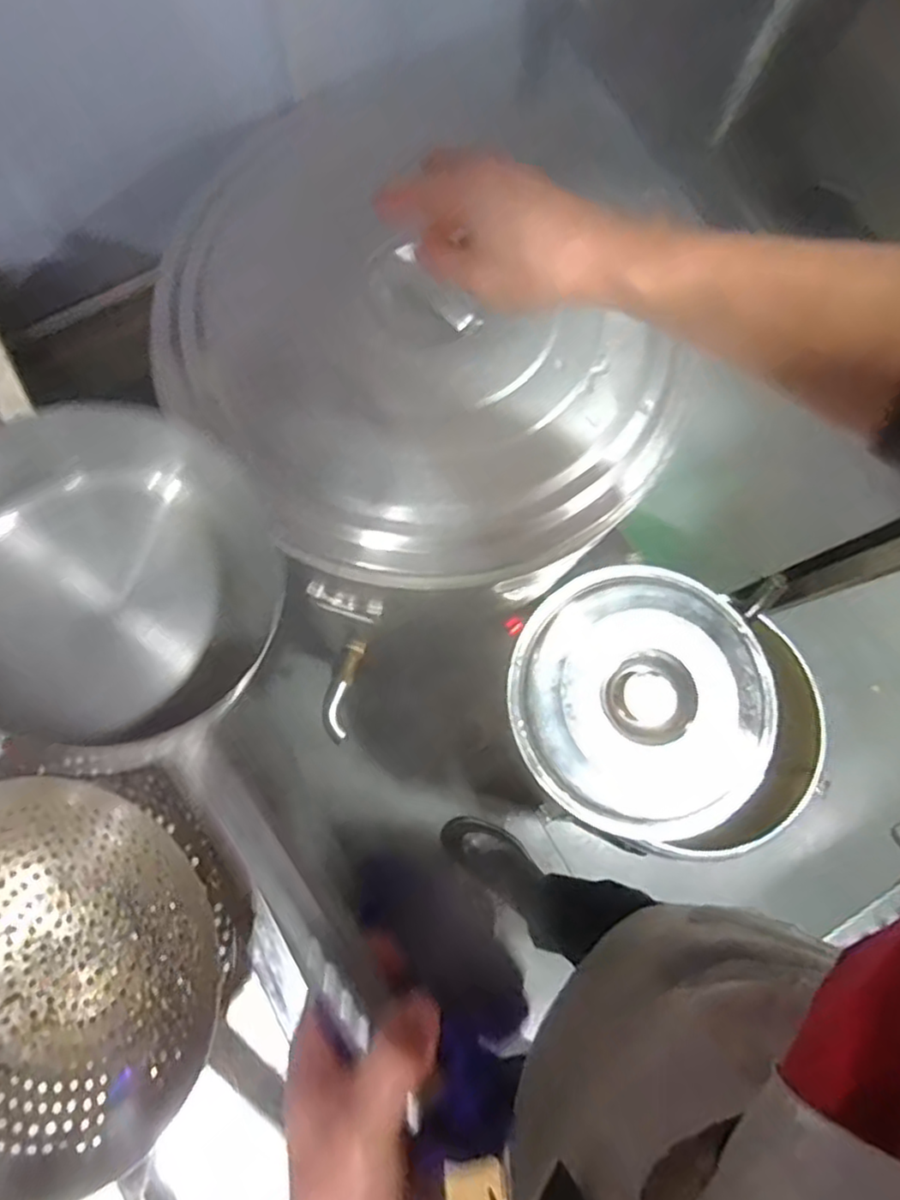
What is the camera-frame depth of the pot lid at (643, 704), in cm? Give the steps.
Edges: (641, 564), (641, 842)
Physical size across the view ≈ 36.3 cm
Size in the image = 842 - 564 = 278 px
Focal length ≈ 680 px
Distance from the camera = focal length · physical size / size in the image = 680 · 36.3 / 278 = 88.8 cm
